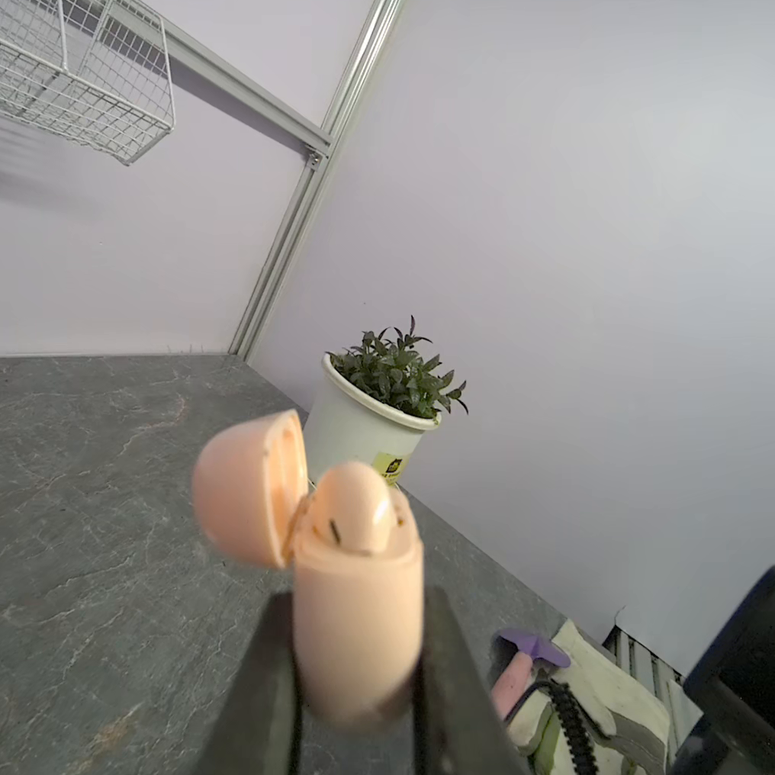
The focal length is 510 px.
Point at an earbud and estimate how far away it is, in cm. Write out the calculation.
Position in the image: (353, 512)
Edges: (316, 490), (395, 527)
Span in pixels = √((395 - 316)² + (527 - 490)²) = 87 px
Physical span ≈ 1.3 cm
Distance from the camera = focal length · physical span / span in pixels = 510 · 1.3 / 87 = 7.6 cm
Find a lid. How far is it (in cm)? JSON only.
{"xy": [252, 483], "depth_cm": 8.2}
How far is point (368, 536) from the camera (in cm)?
7.5
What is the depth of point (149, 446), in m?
0.562
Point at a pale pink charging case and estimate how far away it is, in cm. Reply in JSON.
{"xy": [358, 595], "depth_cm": 7.2}
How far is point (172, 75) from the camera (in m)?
0.630
